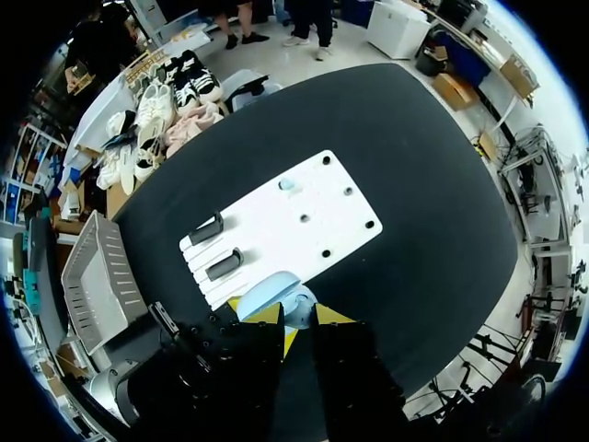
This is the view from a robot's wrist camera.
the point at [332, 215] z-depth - 28.7 centimetres.
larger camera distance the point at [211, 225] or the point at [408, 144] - The point at [408, 144].
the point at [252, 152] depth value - 30.9 centimetres.
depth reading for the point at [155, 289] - 28.5 centimetres.
